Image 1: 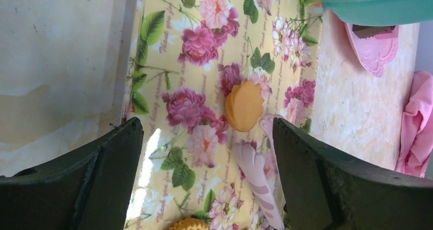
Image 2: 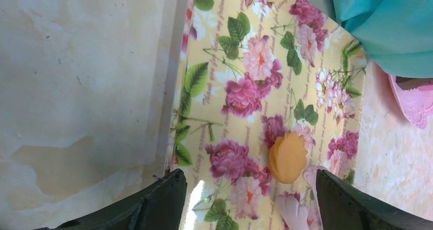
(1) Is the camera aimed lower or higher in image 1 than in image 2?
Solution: lower
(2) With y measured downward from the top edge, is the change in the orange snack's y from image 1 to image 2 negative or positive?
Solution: positive
